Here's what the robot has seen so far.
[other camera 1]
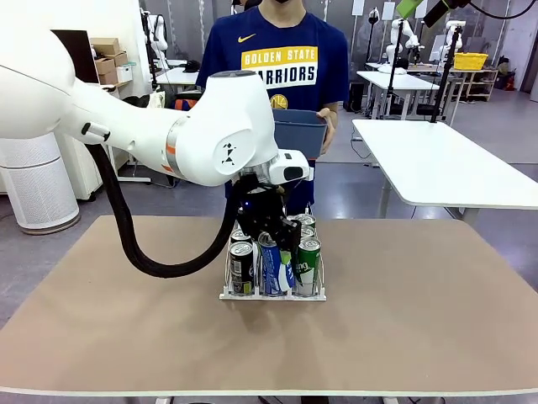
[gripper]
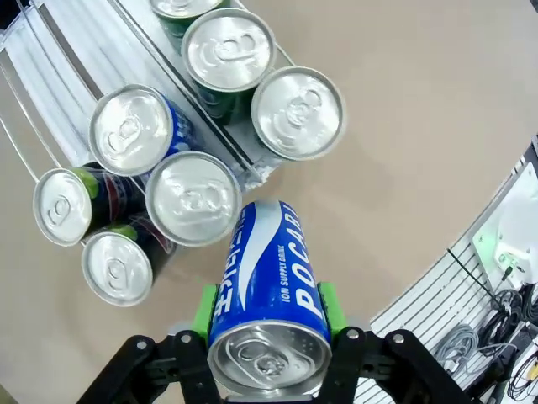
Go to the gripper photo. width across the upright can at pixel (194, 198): 5.1 centimeters
